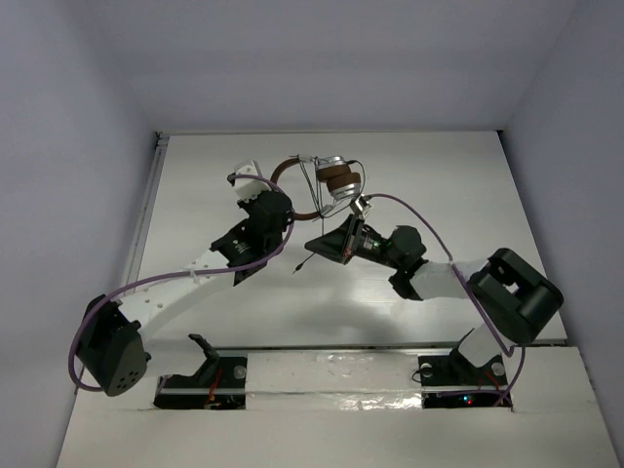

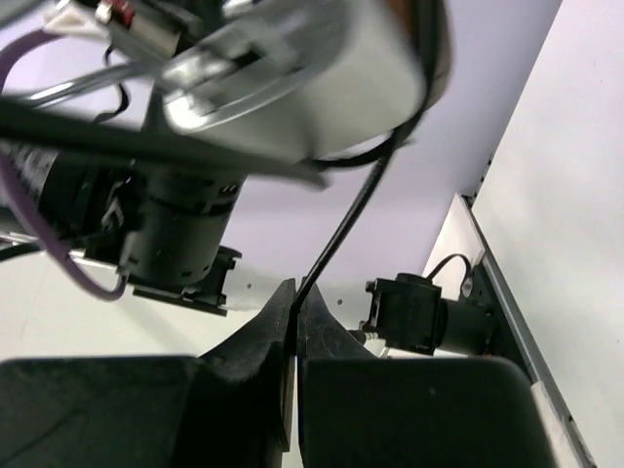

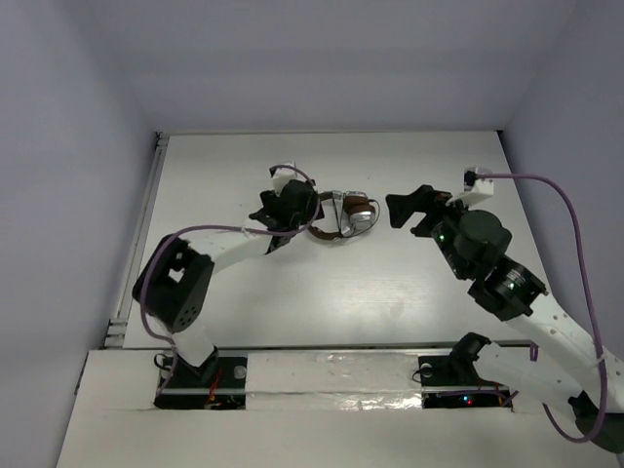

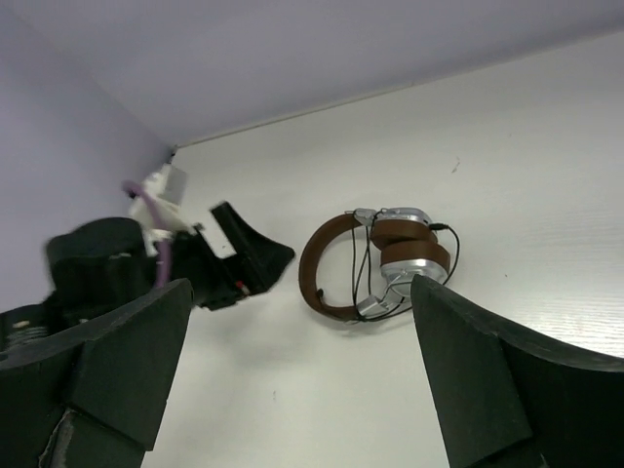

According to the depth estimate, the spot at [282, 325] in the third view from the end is 9.6 cm from the camera.
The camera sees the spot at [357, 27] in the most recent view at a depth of 59.5 cm.
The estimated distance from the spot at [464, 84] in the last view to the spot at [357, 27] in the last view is 18.7 cm.
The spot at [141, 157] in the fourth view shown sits 91.5 cm from the camera.
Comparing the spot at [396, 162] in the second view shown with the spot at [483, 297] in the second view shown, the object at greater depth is the spot at [396, 162] in the second view shown.
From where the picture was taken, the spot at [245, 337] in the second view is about 8.8 cm away.
